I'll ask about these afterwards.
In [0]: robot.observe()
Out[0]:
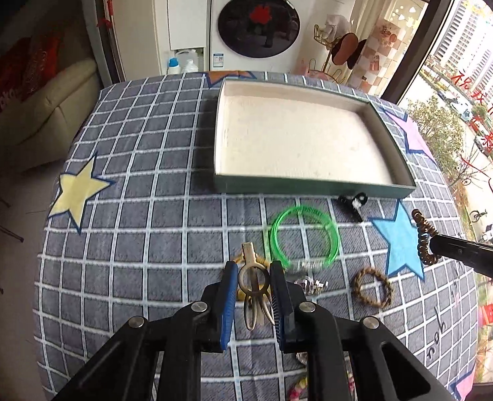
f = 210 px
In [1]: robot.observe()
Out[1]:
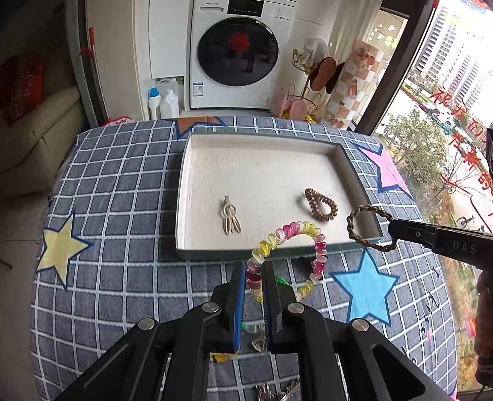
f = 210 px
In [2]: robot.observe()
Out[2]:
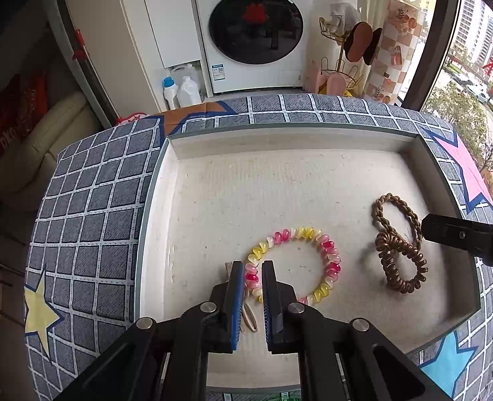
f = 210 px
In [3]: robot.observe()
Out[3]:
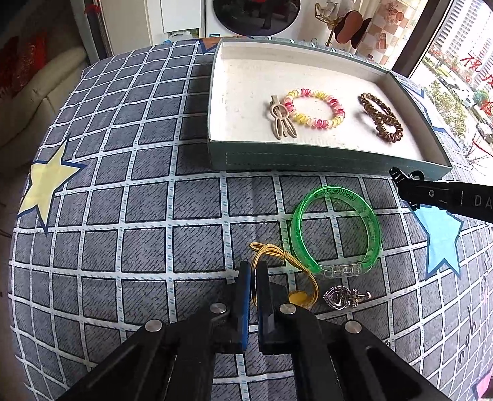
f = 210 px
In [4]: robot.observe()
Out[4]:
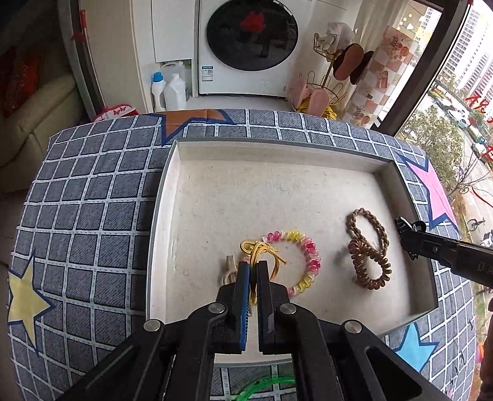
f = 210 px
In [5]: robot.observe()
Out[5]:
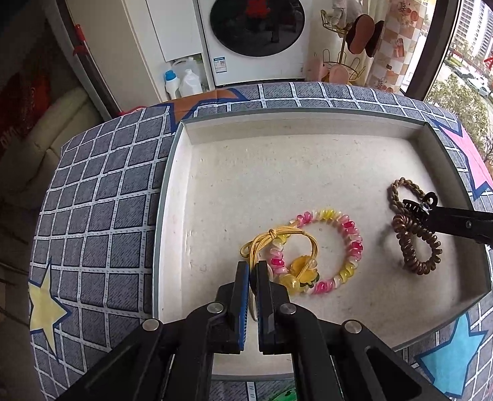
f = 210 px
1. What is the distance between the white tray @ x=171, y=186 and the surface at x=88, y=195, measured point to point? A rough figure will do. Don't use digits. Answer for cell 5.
fourteen centimetres
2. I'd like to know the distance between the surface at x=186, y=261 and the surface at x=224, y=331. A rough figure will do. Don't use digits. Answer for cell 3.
eight centimetres
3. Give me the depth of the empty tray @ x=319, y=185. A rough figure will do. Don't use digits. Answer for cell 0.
twenty-two centimetres
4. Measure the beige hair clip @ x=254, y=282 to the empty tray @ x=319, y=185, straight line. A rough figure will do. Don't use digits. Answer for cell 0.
fifteen centimetres
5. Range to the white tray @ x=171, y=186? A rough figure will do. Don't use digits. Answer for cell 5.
sixteen centimetres
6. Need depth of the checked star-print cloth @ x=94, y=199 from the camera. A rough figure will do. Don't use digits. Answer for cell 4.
twenty centimetres
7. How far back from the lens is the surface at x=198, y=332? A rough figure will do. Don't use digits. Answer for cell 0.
six centimetres
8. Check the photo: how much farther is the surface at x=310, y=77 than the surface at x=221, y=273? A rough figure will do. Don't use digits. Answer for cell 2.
eighty-nine centimetres
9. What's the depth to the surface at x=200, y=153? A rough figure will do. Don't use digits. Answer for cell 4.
twenty-three centimetres
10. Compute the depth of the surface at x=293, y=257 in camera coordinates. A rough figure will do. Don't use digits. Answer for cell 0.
twenty-one centimetres
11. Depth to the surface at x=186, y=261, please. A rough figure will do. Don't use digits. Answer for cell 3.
fourteen centimetres
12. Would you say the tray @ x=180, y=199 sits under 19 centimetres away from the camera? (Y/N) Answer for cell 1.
N
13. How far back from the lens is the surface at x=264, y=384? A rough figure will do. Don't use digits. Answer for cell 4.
twelve centimetres
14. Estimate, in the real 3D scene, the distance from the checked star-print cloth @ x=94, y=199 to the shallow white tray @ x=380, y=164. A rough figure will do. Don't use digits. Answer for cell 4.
thirty-seven centimetres
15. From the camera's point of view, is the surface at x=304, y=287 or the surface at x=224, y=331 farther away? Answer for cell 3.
the surface at x=304, y=287
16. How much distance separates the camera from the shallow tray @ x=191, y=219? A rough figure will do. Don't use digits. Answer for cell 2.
eighteen centimetres
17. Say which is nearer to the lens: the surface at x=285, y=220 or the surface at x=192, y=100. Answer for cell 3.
the surface at x=285, y=220
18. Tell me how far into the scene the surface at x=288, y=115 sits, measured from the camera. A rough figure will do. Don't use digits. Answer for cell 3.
twenty centimetres
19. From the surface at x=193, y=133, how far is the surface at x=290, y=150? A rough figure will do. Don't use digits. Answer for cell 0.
fourteen centimetres
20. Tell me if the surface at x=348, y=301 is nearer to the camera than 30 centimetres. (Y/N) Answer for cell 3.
Y
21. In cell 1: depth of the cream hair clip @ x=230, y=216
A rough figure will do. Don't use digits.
twenty-eight centimetres
